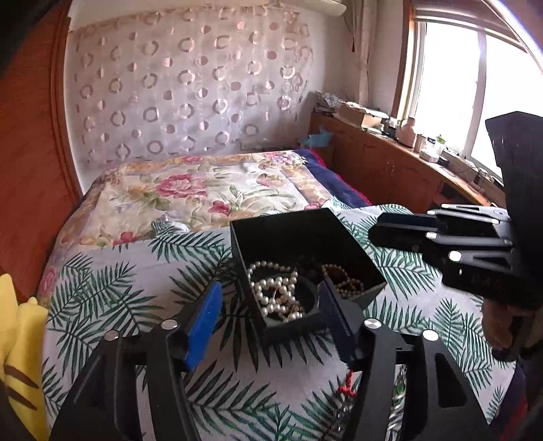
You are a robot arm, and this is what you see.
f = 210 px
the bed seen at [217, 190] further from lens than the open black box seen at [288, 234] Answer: yes
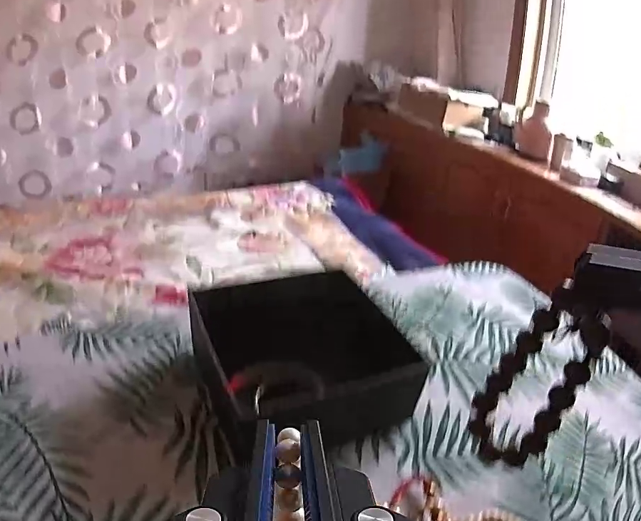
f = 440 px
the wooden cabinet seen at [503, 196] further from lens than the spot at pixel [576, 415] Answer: yes
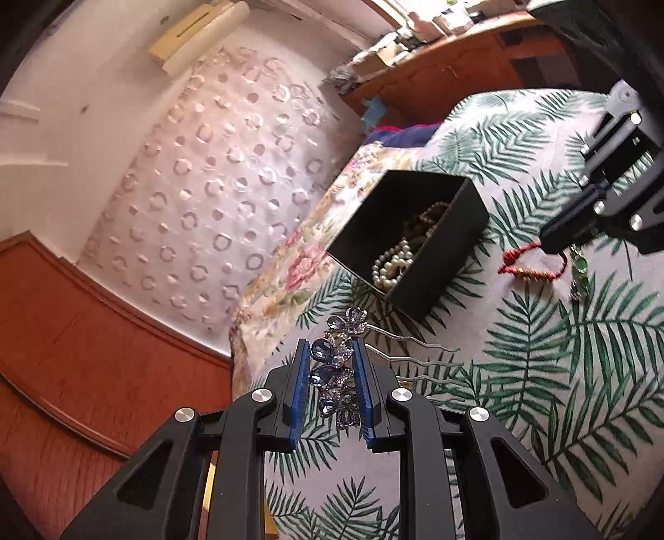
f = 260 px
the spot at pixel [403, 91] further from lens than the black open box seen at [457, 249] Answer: yes
